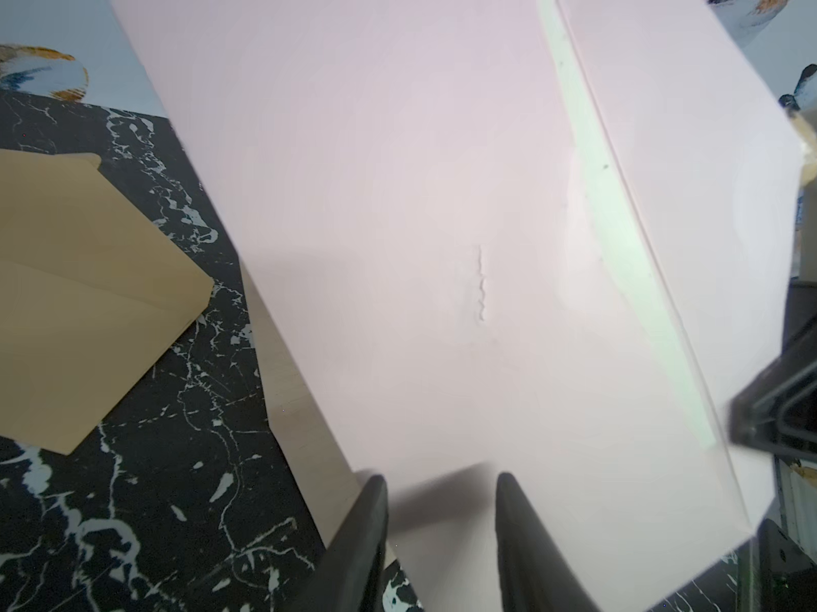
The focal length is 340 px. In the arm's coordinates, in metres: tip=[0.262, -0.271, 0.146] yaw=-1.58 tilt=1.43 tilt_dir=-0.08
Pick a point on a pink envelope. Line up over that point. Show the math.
Pink envelope: pixel (467, 239)
Where the gripper would land: (444, 491)
Error right in the image ≈ -0.020 m (measured parallel to the ground, though from here the point appears right of the landing spot)
Error up in the image ≈ 0.032 m
Image right, in the arm's axes = (cos(yaw), sin(yaw)) = (cos(-1.58), sin(-1.58)) = (-0.009, -1.000)
Image up, in the arm's axes = (-sin(yaw), cos(yaw)) = (1.000, -0.009)
Move = error right × image right + error up × image up = -0.020 × (-0.009, -1.000) + 0.032 × (1.000, -0.009) = (0.032, 0.020) m
Goal = tip + move = (0.262, -0.271) + (0.032, 0.020) = (0.294, -0.251) m
Length of the move = √(0.032² + 0.020²) = 0.038 m
Already lined up (within 0.02 m)? 0.038 ≥ 0.02, so no
